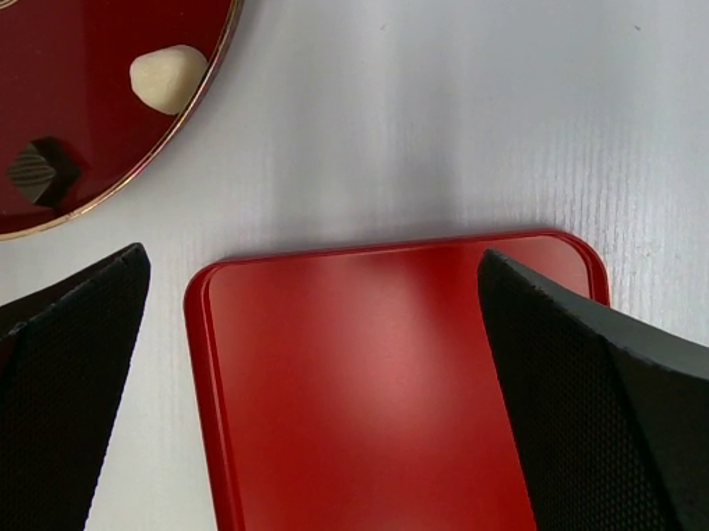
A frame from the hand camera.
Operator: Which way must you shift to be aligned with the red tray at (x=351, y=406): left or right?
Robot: right
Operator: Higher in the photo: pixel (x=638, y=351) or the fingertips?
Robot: the fingertips
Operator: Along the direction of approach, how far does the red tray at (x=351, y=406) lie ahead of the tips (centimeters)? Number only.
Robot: 0.6
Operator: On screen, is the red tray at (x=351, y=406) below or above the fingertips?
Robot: below
